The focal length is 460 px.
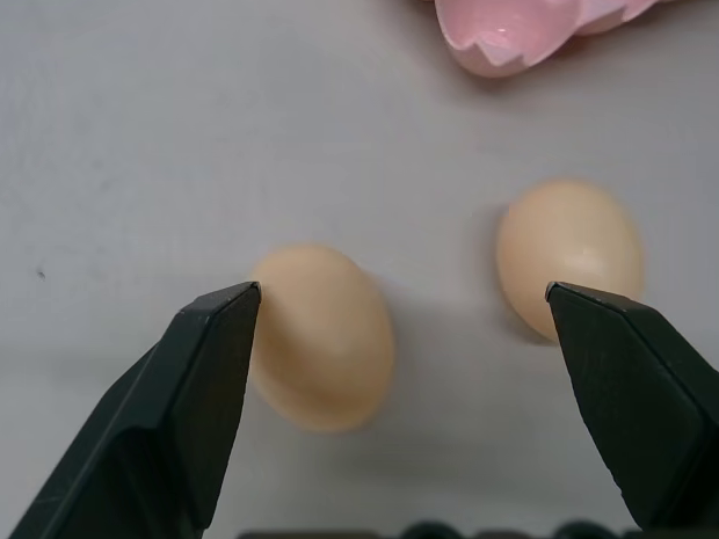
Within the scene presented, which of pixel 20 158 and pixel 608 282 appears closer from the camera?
pixel 608 282

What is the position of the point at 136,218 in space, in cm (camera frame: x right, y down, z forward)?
(-7.2, -1.7, 14.7)

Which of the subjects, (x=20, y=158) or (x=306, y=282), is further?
(x=20, y=158)

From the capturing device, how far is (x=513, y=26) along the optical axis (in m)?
0.177

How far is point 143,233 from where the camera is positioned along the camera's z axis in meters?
0.145

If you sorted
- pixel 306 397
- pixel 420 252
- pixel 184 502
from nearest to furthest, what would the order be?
pixel 184 502, pixel 306 397, pixel 420 252

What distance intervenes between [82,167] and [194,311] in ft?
0.354

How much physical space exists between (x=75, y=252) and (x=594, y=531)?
0.494 ft

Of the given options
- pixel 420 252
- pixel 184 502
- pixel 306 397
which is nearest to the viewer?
pixel 184 502

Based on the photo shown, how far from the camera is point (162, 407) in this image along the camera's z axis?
0.061 m

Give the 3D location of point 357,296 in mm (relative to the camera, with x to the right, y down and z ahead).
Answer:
(0, 6, 110)

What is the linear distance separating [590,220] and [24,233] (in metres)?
0.170

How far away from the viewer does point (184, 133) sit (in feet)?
0.526

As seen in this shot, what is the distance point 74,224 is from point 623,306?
0.154 m

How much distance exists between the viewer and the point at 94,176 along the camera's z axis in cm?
15.2

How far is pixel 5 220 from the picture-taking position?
5.66 inches

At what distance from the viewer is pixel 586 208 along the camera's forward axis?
125 millimetres

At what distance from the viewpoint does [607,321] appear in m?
0.080

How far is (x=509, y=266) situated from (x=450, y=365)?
0.108 ft

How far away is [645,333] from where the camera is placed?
0.236ft

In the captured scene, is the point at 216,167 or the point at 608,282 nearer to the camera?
the point at 608,282

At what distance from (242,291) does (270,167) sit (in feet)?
0.238

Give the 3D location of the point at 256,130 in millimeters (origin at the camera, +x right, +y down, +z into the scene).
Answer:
(-36, -50, 163)
